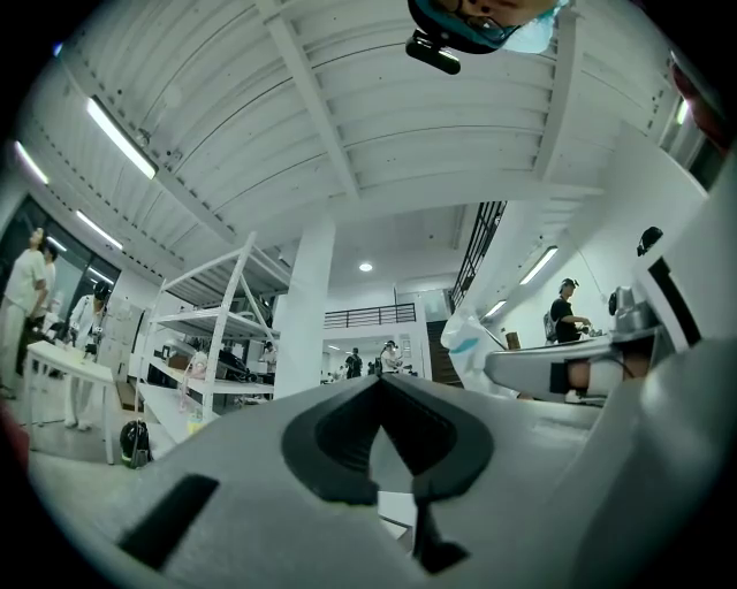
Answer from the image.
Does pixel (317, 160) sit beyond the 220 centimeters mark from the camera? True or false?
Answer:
false
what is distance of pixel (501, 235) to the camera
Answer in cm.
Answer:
I'd estimate 235.1 centimeters.
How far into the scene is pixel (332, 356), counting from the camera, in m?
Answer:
7.371 meters, roughly.
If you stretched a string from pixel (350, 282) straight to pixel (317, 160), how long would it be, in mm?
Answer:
That's roughly 6600 millimeters.
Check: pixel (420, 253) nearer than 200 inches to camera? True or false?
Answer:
false
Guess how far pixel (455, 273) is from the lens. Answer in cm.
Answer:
The depth is 694.7 centimeters.
